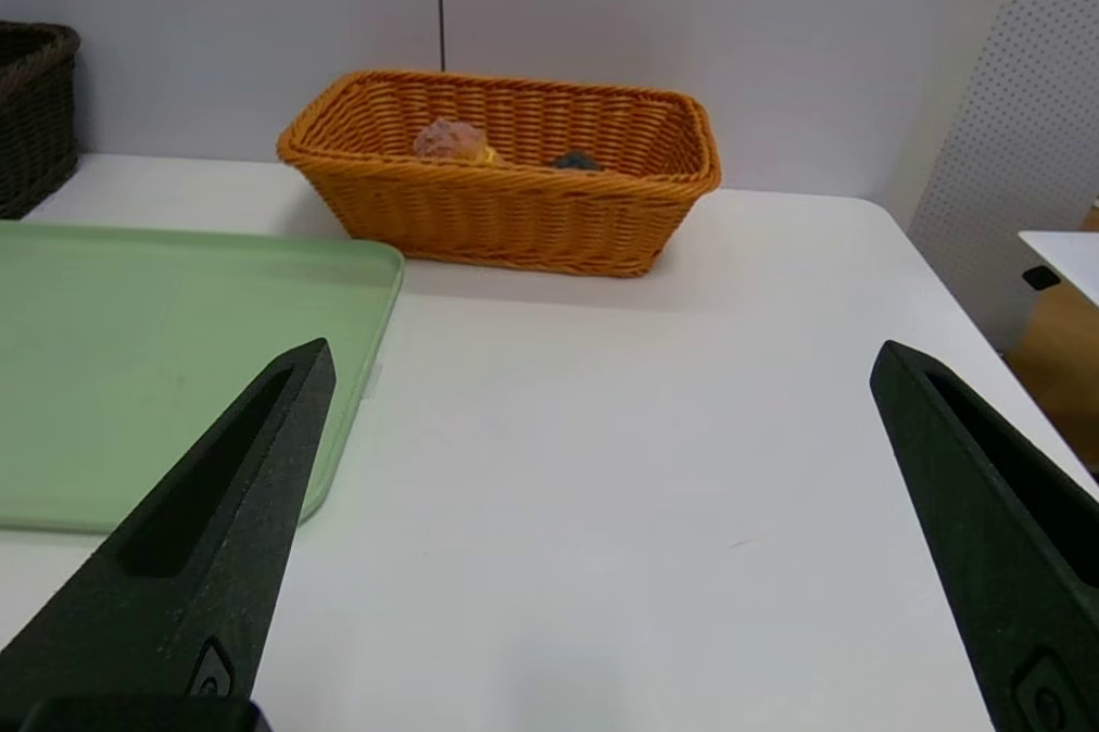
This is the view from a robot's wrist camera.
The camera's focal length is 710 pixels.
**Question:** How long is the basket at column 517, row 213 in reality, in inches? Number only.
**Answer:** 10.7

